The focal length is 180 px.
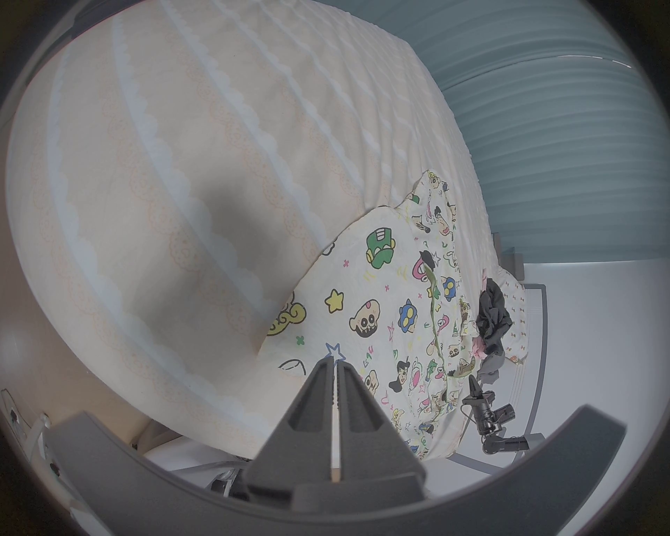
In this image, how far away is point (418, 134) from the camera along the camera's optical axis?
315 millimetres

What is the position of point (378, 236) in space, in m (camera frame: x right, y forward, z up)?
(0.048, 0.193, 0.035)

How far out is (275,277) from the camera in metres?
0.132

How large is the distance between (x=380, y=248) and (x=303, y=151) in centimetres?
12.8

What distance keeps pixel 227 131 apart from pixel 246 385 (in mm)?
196

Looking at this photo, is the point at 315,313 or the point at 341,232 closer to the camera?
the point at 315,313

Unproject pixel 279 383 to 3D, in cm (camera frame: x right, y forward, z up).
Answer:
(-4.5, 13.0, -9.6)

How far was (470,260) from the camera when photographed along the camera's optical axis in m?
0.510

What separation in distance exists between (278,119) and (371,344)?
24.8cm

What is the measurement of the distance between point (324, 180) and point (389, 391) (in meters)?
0.273

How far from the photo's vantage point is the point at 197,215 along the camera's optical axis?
9.9 cm

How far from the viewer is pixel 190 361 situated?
92 millimetres

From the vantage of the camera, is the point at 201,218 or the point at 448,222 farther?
the point at 448,222

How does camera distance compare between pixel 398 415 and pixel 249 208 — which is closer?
pixel 249 208

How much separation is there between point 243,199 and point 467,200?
735mm

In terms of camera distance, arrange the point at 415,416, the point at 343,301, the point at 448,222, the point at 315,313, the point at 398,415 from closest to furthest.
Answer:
1. the point at 315,313
2. the point at 343,301
3. the point at 398,415
4. the point at 415,416
5. the point at 448,222

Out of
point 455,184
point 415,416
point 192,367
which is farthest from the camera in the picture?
point 455,184

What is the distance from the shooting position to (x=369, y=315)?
0.630 ft

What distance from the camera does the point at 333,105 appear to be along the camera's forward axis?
17.4 centimetres

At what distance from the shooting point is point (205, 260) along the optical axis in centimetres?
10.3

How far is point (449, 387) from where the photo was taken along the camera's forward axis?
349 millimetres

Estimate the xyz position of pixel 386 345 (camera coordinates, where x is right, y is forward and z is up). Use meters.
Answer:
(0.065, 0.209, -0.096)

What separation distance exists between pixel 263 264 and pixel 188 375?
0.097 metres
